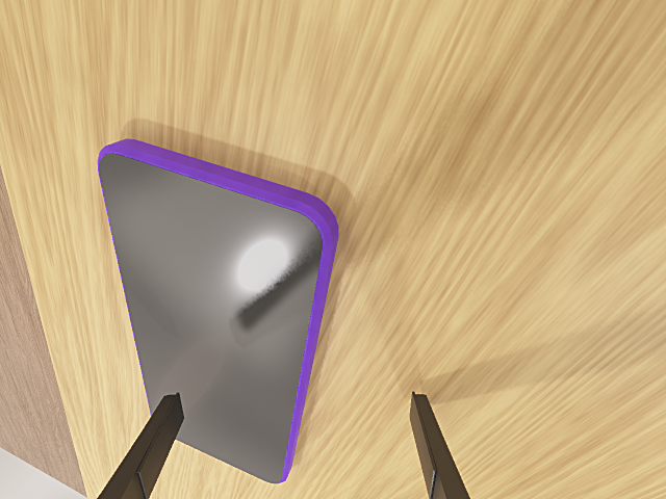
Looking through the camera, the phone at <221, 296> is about 4.5 inches away.
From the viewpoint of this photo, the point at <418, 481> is 5.7 inches away.
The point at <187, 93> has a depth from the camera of 3.6 inches.
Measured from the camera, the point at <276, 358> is 4.7 inches away.
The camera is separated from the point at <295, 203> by 3.5 inches.
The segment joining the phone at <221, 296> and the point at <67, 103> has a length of 2.7 inches.
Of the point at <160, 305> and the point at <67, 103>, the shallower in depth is the point at <67, 103>.
